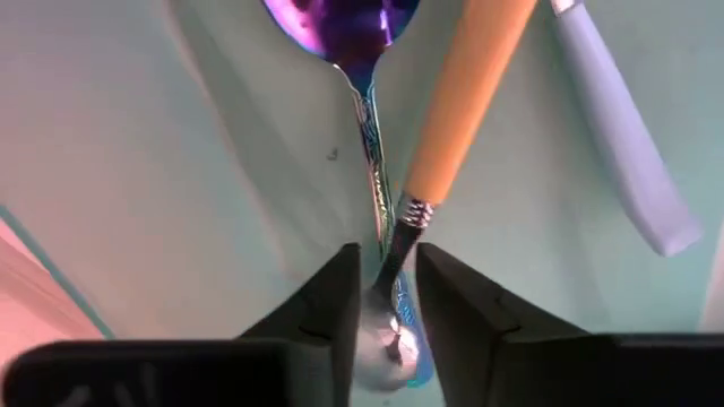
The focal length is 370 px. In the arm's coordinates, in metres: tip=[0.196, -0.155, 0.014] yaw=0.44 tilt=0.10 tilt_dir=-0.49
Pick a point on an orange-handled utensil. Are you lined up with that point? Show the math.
Orange-handled utensil: at (398, 243)
Where the gripper would land: (388, 239)
Gap right in the picture ≈ 0.003 m
Gap up in the picture ≈ -0.001 m
Picture right, in the arm's axes = (cos(yaw), sin(yaw)) = (cos(0.44), sin(0.44)) = (0.905, 0.426)
Picture up, in the arm's axes = (-sin(yaw), cos(yaw)) = (-0.426, 0.905)
Move = gap right * picture right + gap up * picture up = 0.003 * (0.905, 0.426) + (-0.001) * (-0.426, 0.905) = (0.003, 0.000) m
New position = tip + move = (0.196, -0.155) + (0.003, 0.000) = (0.199, -0.155) m
Distance to move = sqrt(0.003^2 + 0.000^2) = 0.003 m
Lined up (within 0.02 m)? 0.003 < 0.02, so yes
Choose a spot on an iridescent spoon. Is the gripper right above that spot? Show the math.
Iridescent spoon: at (368, 136)
Where the gripper would land: (388, 239)
Gap right in the picture ≈ -0.007 m
Gap up in the picture ≈ 0.033 m
Picture right, in the arm's axes = (cos(yaw), sin(yaw)) = (cos(0.44), sin(0.44)) = (0.905, 0.426)
Picture up, in the arm's axes = (-sin(yaw), cos(yaw)) = (-0.426, 0.905)
Move = gap right * picture right + gap up * picture up = -0.007 * (0.905, 0.426) + 0.033 * (-0.426, 0.905) = (-0.020, 0.027) m
New position = tip + move = (0.196, -0.155) + (-0.020, 0.027) = (0.176, -0.128) m
Distance to move = sqrt((-0.020)^2 + 0.027^2) = 0.034 m
Lined up (within 0.02 m)? 0.034 >= 0.02, so no
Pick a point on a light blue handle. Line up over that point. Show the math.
Light blue handle: at (618, 124)
Where the gripper would land: (388, 239)
Gap right in the picture ≈ 0.070 m
Gap up in the picture ≈ 0.037 m
Picture right, in the arm's axes = (cos(yaw), sin(yaw)) = (cos(0.44), sin(0.44)) = (0.905, 0.426)
Picture up, in the arm's axes = (-sin(yaw), cos(yaw)) = (-0.426, 0.905)
Move = gap right * picture right + gap up * picture up = 0.070 * (0.905, 0.426) + 0.037 * (-0.426, 0.905) = (0.048, 0.063) m
New position = tip + move = (0.196, -0.155) + (0.048, 0.063) = (0.244, -0.092) m
Distance to move = sqrt(0.048^2 + 0.063^2) = 0.079 m
Lined up before the move (within 0.02 m)? 0.079 >= 0.02, so no
